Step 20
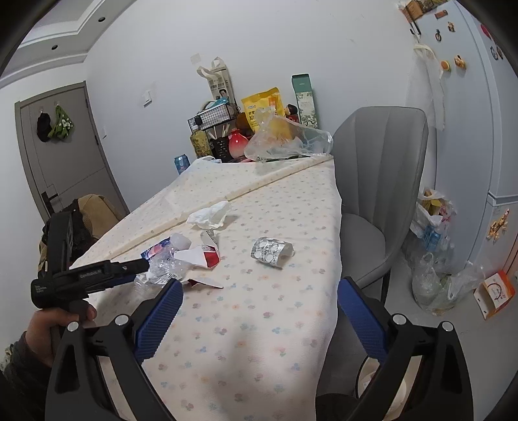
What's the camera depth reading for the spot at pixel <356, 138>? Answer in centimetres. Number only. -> 69.6
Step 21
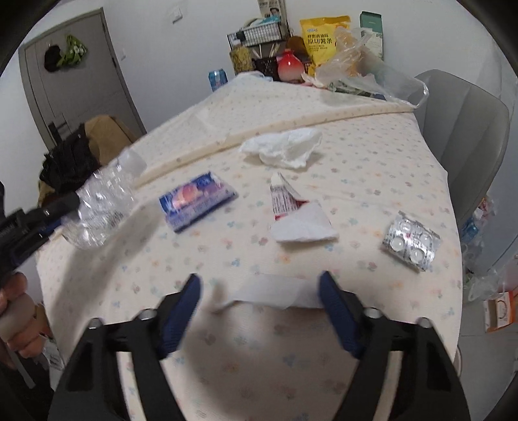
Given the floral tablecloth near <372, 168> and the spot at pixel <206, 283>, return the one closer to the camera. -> spot at pixel <206, 283>
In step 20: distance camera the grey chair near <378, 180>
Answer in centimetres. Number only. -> 64.4
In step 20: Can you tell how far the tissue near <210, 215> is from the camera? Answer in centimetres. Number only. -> 35.3
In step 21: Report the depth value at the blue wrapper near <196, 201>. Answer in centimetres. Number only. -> 18.4
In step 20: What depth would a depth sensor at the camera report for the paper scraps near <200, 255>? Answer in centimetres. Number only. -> 25.9
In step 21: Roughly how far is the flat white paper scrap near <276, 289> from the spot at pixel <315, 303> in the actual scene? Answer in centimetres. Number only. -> 3.0
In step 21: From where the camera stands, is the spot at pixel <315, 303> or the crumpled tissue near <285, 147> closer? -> spot at pixel <315, 303>
